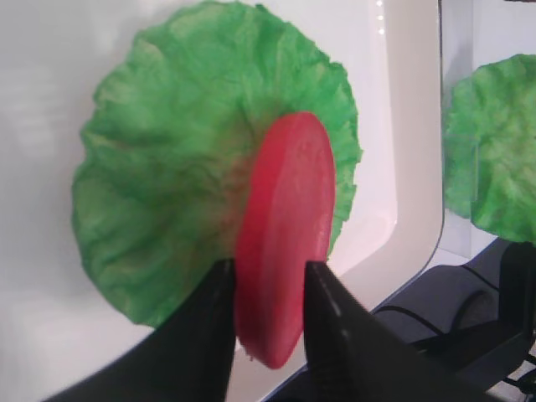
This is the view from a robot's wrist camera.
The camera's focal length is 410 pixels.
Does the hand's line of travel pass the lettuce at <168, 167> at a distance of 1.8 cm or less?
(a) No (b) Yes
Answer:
a
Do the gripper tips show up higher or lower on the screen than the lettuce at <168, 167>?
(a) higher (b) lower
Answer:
b
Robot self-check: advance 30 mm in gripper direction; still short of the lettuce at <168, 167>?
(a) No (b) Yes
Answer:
a
